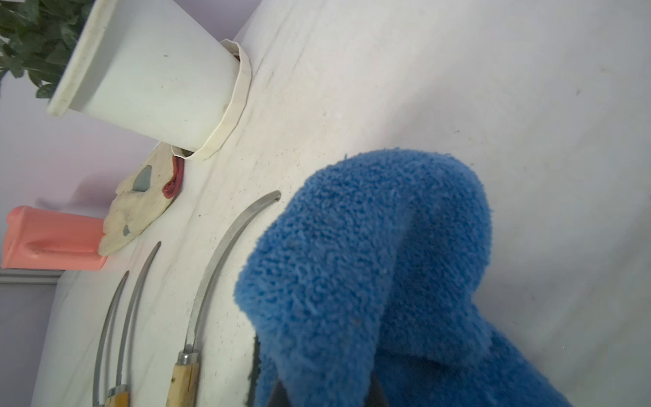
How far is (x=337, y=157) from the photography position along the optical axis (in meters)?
0.194

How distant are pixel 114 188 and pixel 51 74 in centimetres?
40.4

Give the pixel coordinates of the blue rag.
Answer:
(376, 265)

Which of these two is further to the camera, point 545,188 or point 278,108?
point 278,108

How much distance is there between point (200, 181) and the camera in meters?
0.319

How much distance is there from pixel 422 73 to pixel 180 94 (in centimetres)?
23.0

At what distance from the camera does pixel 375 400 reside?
62mm

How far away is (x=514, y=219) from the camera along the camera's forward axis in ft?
0.395

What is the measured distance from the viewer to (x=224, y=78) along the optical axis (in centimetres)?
27.5

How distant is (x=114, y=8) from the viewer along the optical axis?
0.184 m

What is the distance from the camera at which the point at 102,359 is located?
357mm

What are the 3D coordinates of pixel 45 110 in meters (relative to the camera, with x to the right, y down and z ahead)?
(-0.448, -0.138, 0.381)

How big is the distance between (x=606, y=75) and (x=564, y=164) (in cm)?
4.3

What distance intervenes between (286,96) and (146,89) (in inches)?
5.18

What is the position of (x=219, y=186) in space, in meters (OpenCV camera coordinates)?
(-0.126, -0.019, 0.288)

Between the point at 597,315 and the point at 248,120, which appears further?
the point at 248,120

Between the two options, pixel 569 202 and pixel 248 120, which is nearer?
pixel 569 202

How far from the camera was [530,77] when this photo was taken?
5.13 inches
